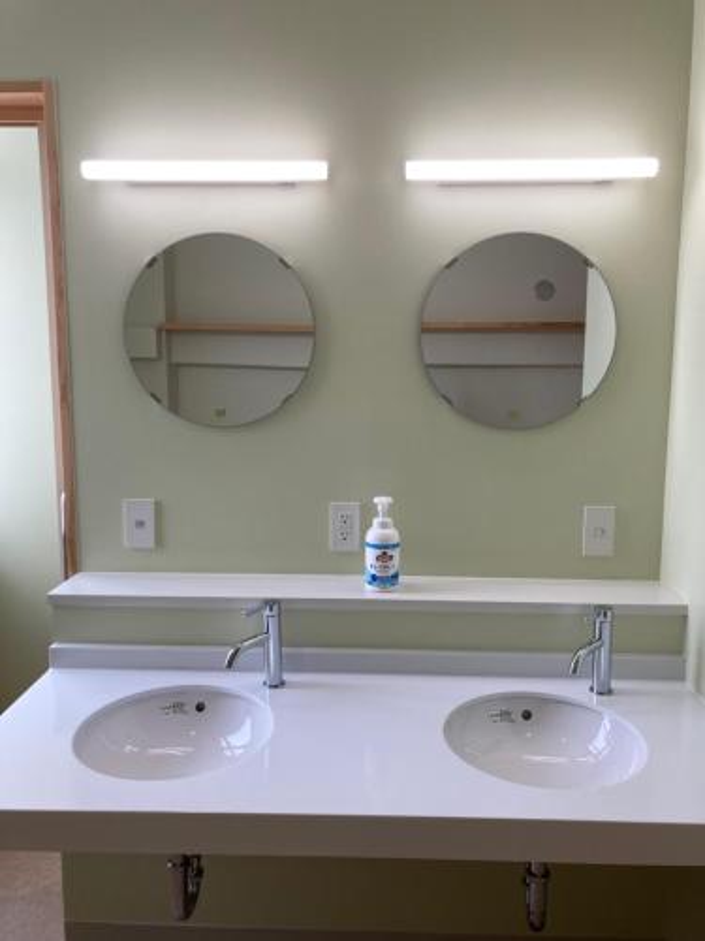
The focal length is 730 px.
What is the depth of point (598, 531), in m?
1.72
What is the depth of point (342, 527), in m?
1.75
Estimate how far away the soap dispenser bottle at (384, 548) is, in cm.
163.9
